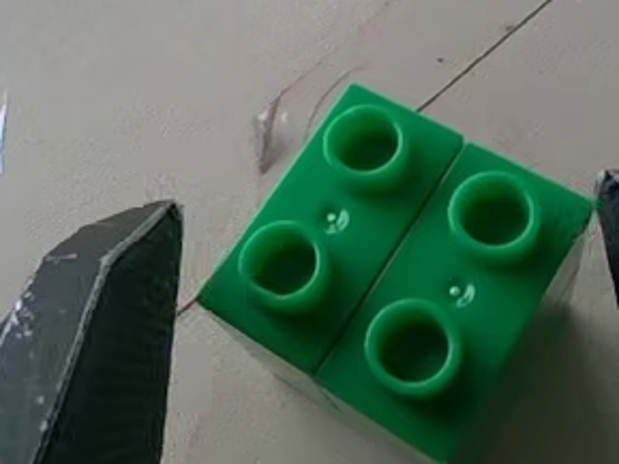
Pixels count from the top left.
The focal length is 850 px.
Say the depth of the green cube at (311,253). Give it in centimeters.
9.6 centimeters
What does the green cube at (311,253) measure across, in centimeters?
1.6 centimeters
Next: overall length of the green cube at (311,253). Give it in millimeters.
33 millimeters
